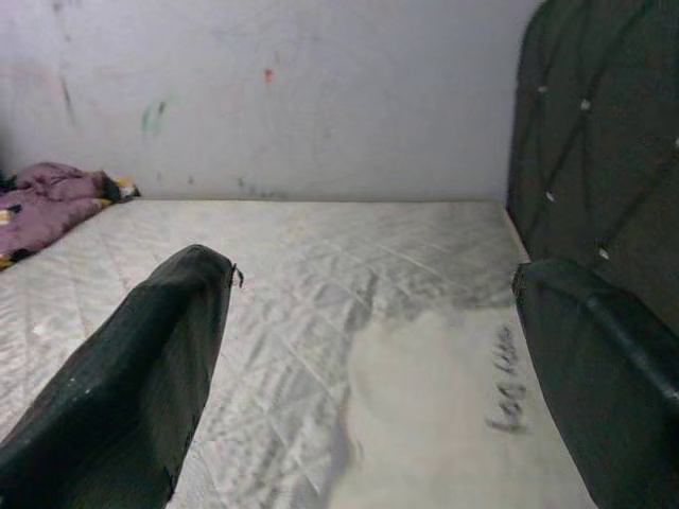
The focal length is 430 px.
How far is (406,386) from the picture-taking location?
44.7 cm

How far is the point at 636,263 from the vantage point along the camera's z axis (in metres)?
0.494

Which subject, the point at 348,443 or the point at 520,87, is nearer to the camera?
the point at 348,443

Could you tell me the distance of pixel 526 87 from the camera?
1.007 metres

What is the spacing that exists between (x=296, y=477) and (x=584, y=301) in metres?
0.521

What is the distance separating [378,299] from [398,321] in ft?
0.840

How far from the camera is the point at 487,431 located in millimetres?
356

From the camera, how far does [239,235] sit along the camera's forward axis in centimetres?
118.1

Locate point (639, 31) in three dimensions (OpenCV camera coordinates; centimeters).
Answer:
(35.6, -25.9, 51.3)

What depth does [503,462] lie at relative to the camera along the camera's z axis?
1.077 feet

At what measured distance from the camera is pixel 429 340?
1.688ft

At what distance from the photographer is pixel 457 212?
1.212 meters

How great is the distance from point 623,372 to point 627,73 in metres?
0.604

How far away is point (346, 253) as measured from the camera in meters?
1.042

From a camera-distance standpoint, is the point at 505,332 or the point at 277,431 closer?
the point at 505,332

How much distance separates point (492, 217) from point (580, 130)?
0.504 meters

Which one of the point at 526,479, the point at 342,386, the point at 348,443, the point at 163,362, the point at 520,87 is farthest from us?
the point at 520,87

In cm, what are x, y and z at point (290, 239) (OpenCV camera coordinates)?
(-12.7, -3.0, 114.3)

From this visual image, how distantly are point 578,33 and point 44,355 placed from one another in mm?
1050

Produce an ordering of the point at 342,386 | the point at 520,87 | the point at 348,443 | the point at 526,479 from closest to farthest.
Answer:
the point at 526,479
the point at 348,443
the point at 342,386
the point at 520,87

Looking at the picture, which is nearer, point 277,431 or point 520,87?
point 277,431

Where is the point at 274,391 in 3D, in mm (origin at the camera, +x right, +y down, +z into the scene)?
(-95, 210, 644)

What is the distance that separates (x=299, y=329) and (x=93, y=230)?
2.846 ft
